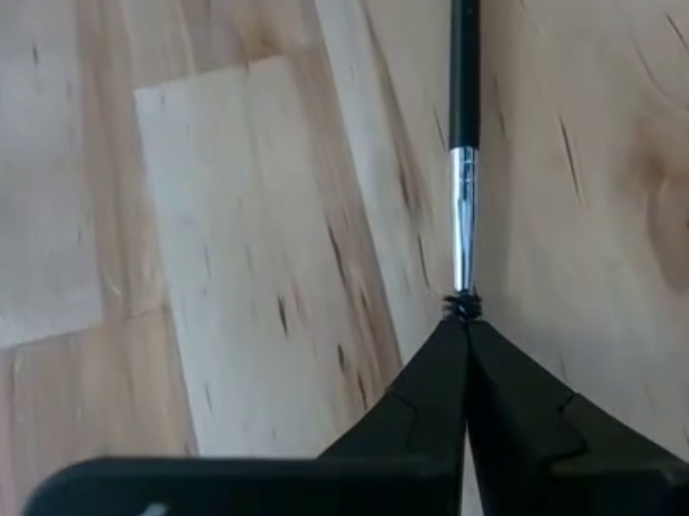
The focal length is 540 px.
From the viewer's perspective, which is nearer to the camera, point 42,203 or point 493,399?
point 493,399

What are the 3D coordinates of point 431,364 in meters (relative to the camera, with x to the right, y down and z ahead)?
(0.014, 0.016, 0.083)

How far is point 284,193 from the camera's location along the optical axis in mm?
119

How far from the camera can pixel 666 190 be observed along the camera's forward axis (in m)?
0.11

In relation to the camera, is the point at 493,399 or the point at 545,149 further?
the point at 545,149

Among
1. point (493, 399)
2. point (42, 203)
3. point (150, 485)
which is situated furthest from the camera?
point (42, 203)

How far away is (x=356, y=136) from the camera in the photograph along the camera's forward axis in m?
0.12

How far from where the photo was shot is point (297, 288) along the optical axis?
0.378 ft

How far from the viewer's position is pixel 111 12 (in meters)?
0.13

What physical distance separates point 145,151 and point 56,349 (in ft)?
0.15

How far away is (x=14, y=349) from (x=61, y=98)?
0.06m

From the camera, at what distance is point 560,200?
0.11 metres

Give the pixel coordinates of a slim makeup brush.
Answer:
(463, 103)

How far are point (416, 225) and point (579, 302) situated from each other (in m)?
0.04

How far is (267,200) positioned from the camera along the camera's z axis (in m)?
0.12

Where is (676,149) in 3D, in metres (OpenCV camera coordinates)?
(0.072, -0.023, 0.108)

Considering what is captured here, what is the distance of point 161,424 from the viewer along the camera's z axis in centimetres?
11.5

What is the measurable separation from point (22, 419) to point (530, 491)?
0.10 m
